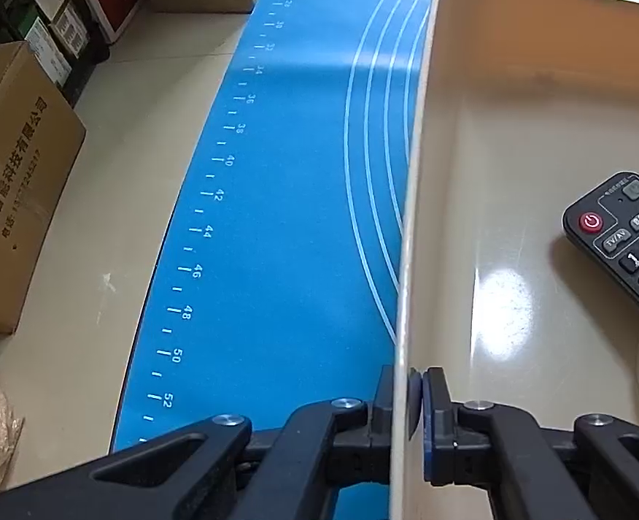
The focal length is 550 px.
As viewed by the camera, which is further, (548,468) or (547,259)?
(547,259)

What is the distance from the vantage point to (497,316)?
210mm

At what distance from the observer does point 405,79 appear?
26.7cm

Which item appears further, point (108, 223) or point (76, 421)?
point (108, 223)

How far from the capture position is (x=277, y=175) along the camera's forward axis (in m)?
0.25

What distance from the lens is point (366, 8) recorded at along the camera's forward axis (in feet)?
0.97

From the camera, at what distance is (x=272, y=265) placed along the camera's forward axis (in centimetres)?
23.3

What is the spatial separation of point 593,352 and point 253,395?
0.14 metres

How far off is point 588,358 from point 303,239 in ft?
0.42

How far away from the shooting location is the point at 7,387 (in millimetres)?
744

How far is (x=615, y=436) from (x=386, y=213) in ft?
0.55

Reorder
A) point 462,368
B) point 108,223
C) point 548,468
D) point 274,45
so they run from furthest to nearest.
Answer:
point 108,223, point 274,45, point 462,368, point 548,468

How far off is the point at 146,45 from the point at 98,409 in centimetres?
69.7

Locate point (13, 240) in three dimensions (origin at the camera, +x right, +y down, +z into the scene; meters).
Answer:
(-0.486, -0.027, 0.760)

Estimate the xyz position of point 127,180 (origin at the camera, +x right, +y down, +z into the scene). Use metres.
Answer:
(-0.324, -0.128, 0.864)

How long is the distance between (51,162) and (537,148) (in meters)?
0.82

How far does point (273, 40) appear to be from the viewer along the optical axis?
295 mm

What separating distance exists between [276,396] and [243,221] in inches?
3.19

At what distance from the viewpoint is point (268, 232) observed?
24.0 centimetres

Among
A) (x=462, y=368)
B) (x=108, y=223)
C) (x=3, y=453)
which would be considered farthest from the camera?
(x=108, y=223)

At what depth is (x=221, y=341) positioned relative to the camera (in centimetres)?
22.2

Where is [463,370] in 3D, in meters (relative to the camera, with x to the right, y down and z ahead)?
(0.055, 0.043, 0.202)
